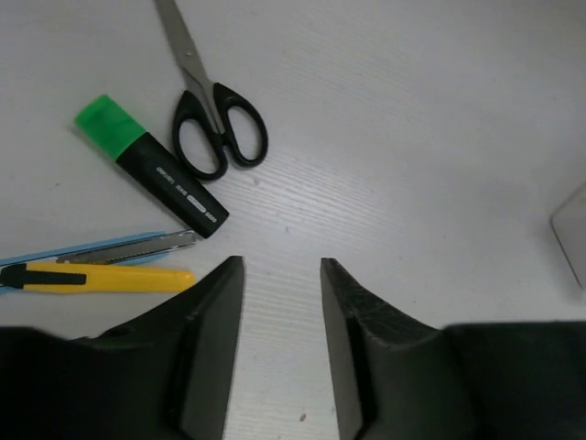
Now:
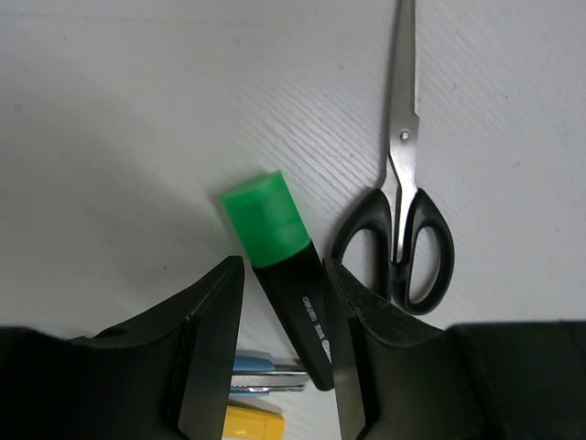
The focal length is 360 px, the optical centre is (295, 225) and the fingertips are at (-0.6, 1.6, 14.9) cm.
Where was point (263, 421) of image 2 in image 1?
[173, 273]
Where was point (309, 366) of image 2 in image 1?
[189, 220]
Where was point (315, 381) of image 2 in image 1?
[199, 231]
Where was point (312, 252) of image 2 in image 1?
[150, 138]
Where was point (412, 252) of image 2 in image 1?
[229, 125]
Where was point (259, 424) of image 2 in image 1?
[171, 276]
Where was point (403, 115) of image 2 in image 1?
[181, 41]
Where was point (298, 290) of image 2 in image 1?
[151, 164]
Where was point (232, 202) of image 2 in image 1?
[80, 118]
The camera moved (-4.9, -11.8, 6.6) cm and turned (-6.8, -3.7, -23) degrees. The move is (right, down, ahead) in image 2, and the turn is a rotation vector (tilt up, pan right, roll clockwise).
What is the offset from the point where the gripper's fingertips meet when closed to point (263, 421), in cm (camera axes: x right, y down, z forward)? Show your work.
Same point in image 1: (173, 273)
Lens distortion: small
Without the rotation = (173, 273) rotated by (6.8, 3.7, 23) degrees = (198, 185)
Disparity in y = 185 − 421 = -236 px
Pixels from centre = 185 − 225 = -40 px
Depth = (focal length × move down − pixels from centre × move ahead) ÷ disparity = (360 × (-11.8) − (-40) × 6.6) ÷ (-236) = (-4248 − (-264)) ÷ (-236) = -3984 ÷ (-236) = 16.9 cm
Right of the camera = (x − centre x) × depth ÷ focal length = (263 − 295) × 16.9 ÷ 360 = -1.5 cm
Down from the camera = (y − centre y) × depth ÷ focal length = (421 − 225) × 16.9 ÷ 360 = 9.2 cm
From the fingertips = (right, down, depth) − fingertips = (-1.5, 9.2, 16.9) − (-0.6, 1.6, 14.9) = (-0.9, 7.6, 2.0) cm
Between the fingers? no
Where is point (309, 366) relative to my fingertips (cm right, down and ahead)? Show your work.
Same point in image 1: (189, 220)
Lens distortion: small
Without the rotation = (189, 220) rotated by (6.8, 3.7, 23) degrees = (231, 142)
Disparity in y = 142 − 366 = -224 px
Pixels from centre = 142 − 225 = -83 px
Depth = (focal length × move down − pixels from centre × move ahead) ÷ disparity = (360 × (-11.8) − (-83) × 6.6) ÷ (-224) = (-4248 − (-547.8)) ÷ (-224) = -3700.2 ÷ (-224) = 16.5 cm
Right of the camera = (x − centre x) × depth ÷ focal length = (309 − 295) × 16.5 ÷ 360 = 0.6 cm
Down from the camera = (y − centre y) × depth ÷ focal length = (366 − 225) × 16.5 ÷ 360 = 6.5 cm
From the fingertips = (right, down, depth) − fingertips = (0.6, 6.5, 16.5) − (-0.6, 1.6, 14.9) = (1.2, 4.9, 1.6) cm
Between the fingers? no
